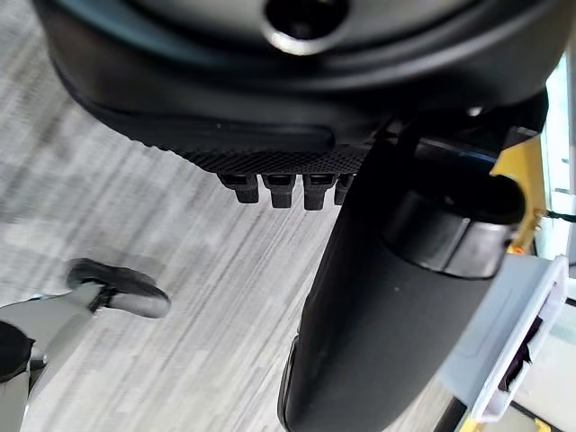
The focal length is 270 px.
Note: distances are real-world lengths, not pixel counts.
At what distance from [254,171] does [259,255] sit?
695 millimetres

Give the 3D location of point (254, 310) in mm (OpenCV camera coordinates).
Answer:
(-144, 254, 839)

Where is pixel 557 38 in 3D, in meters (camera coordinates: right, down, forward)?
(0.042, -0.031, 0.043)

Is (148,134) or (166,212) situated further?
(166,212)

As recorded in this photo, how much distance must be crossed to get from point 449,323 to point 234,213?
2.148ft

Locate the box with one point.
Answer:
(509, 341)

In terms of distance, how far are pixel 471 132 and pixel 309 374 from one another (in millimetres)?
82

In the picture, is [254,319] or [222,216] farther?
[254,319]

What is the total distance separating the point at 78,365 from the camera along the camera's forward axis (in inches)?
23.78

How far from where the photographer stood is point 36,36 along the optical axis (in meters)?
0.415

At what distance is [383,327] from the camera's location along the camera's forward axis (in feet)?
0.234

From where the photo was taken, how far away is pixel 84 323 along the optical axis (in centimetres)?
38.6

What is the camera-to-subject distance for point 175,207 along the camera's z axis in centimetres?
60.7

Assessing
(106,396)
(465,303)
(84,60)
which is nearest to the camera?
(84,60)

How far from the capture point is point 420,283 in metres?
0.064

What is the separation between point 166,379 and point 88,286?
401 mm

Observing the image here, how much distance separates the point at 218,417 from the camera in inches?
35.83

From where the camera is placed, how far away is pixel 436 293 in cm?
6.5
